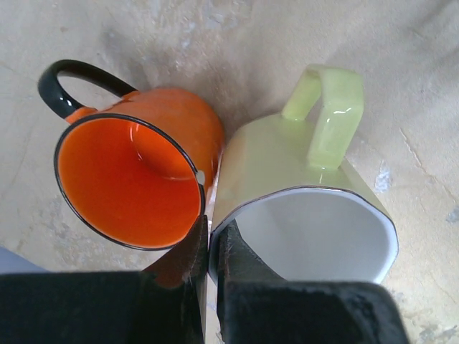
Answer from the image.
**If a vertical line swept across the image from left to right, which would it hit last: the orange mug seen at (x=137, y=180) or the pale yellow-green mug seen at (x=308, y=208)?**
the pale yellow-green mug

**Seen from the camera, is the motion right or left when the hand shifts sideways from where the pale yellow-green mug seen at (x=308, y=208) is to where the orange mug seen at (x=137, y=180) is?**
left

